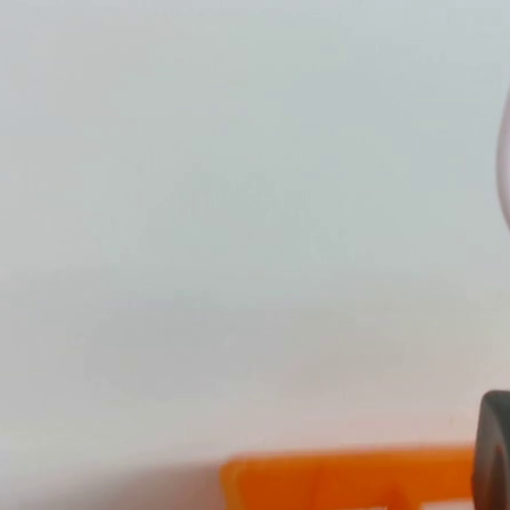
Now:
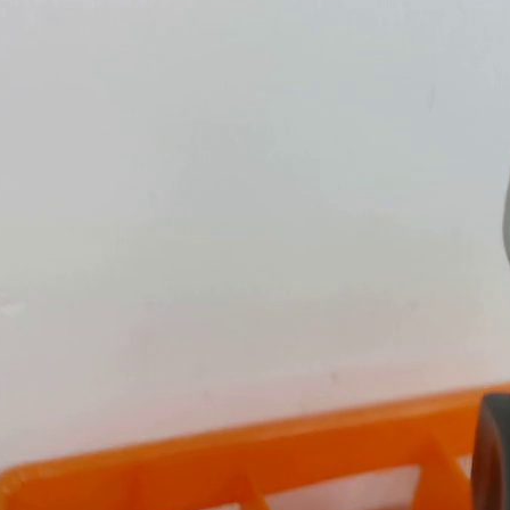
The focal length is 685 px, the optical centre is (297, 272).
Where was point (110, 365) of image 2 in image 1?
[277, 387]
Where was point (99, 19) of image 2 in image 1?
[325, 123]
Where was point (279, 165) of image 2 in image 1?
[431, 239]
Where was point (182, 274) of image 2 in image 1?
[344, 319]
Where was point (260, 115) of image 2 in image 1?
[424, 200]
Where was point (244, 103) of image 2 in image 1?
[414, 190]
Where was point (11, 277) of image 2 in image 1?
[223, 308]
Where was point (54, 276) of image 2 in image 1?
[253, 310]
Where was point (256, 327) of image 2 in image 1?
[392, 368]
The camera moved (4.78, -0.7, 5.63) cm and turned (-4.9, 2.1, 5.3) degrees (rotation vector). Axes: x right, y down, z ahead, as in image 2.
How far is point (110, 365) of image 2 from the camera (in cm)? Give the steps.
In image 1: (277, 387)
Lens distortion: small
Without the rotation = (277, 387) rotated by (4.9, -2.1, -5.3) degrees = (260, 330)
Parallax in x = 260 - 110 = 150 px
Pixels from centre = 260 - 297 = -37 px
Depth = (focal length * move right - pixels from centre * move ahead) / parallax = (685 * 4.78 - (-37) * 5.63) / 150 = (3274.3 - (-208.31)) / 150 = 3482.61 / 150 = 23.2 cm
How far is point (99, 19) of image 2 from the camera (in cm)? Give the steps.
In image 1: (325, 123)
Lens distortion: small
Without the rotation = (325, 123) rotated by (4.9, -2.1, -5.3) degrees = (283, 60)
Parallax in x = 283 - 99 = 184 px
Pixels from centre = 283 - 297 = -14 px
Depth = (focal length * move right - pixels from centre * move ahead) / parallax = (685 * 4.78 - (-14) * 5.63) / 184 = (3274.3 - (-78.82)) / 184 = 3353.12 / 184 = 18.2 cm
